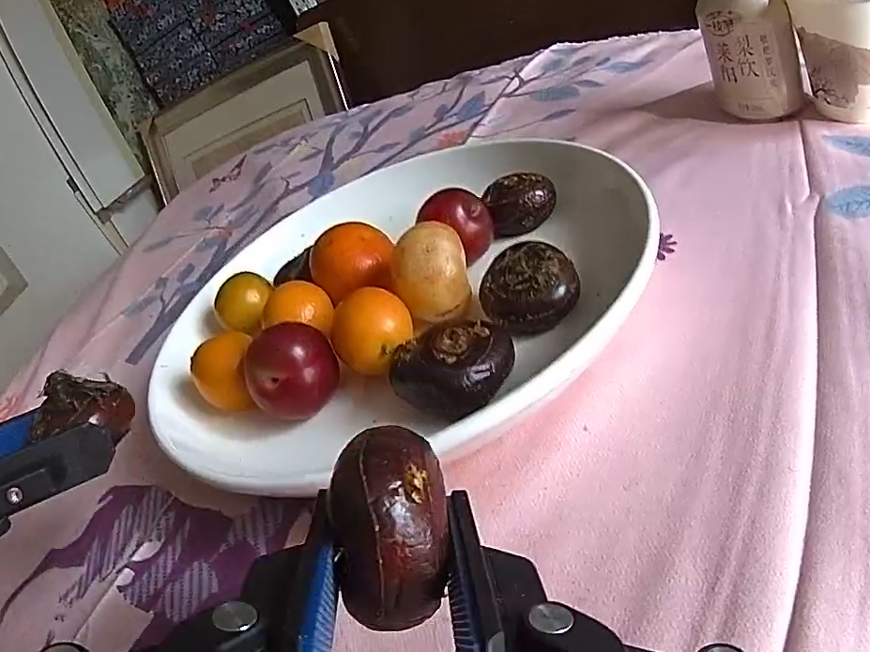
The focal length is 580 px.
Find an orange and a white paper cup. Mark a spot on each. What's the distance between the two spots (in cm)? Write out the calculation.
Orange: pixel (372, 322), depth: about 22.8 cm
White paper cup: pixel (841, 64), depth: about 22.2 cm
Gap in the image plane: about 30.6 cm
Depth gap = 22.8 - 22.2 = 0.6 cm
Total distance = sqrt(gap in the image plane^2 + depth gap^2) = sqrt(30.6^2 + 0.6^2) = 30.6 cm
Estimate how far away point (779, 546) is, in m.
0.13
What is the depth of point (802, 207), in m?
0.22
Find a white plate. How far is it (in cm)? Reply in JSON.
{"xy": [602, 220], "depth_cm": 25.2}
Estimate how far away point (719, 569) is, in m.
0.13
